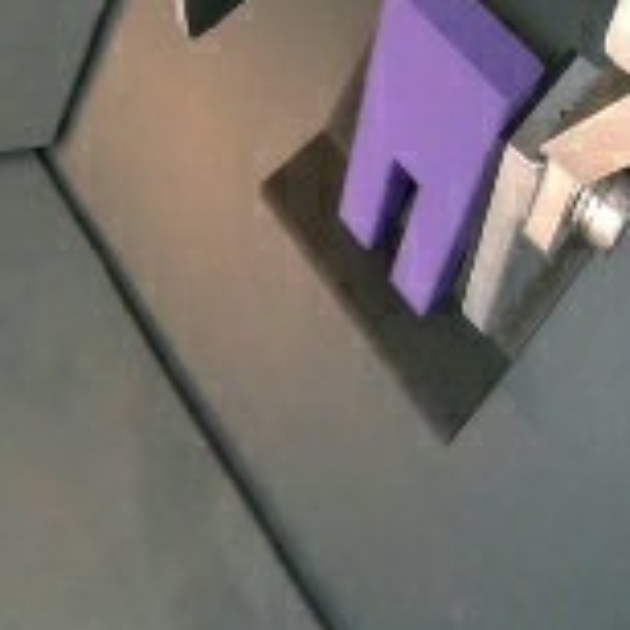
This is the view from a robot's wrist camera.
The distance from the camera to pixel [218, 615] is 13.4 in.
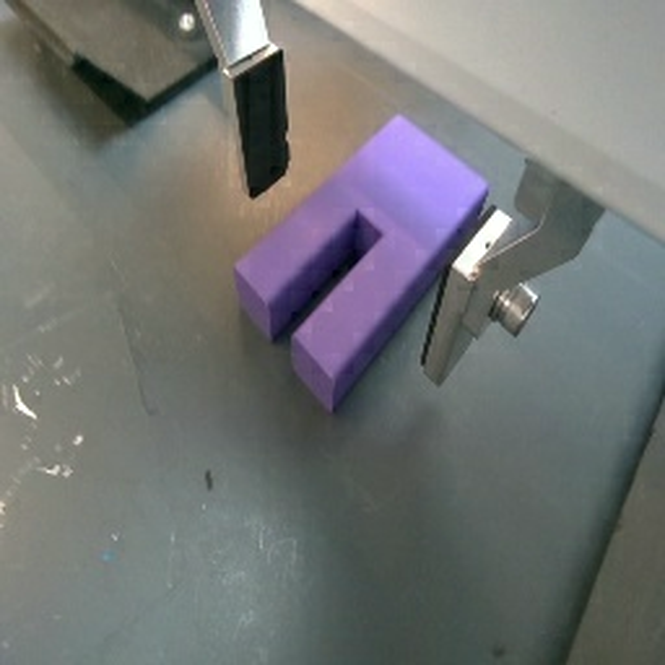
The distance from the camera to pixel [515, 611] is 5.0 in.
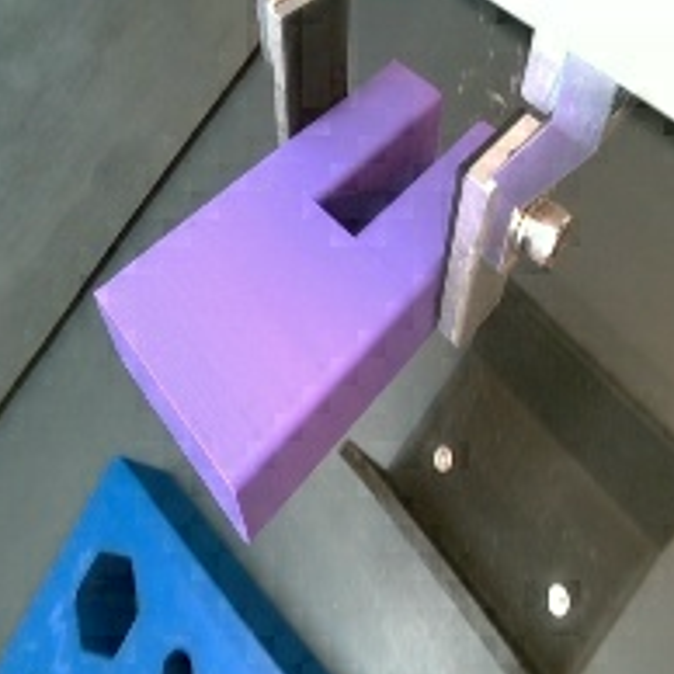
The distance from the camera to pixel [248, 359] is 4.7 in.
